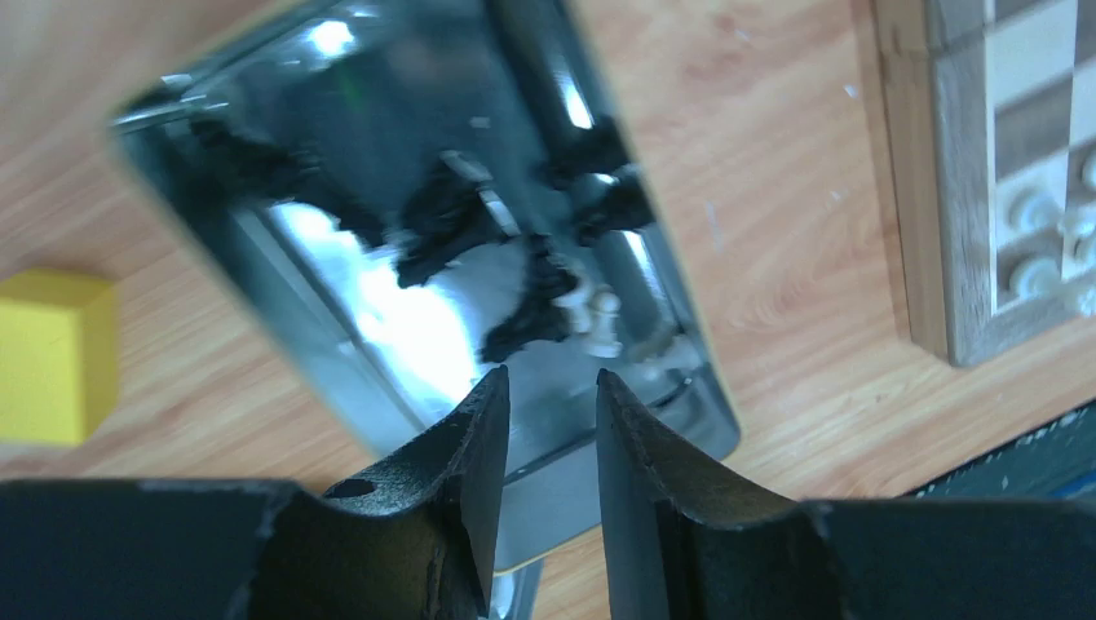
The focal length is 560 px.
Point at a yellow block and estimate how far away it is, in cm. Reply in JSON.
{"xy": [58, 326], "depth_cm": 16.6}
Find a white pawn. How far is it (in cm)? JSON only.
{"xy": [602, 345], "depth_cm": 23.0}
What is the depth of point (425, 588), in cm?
5.6
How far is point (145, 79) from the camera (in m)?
0.165
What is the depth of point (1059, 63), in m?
0.195
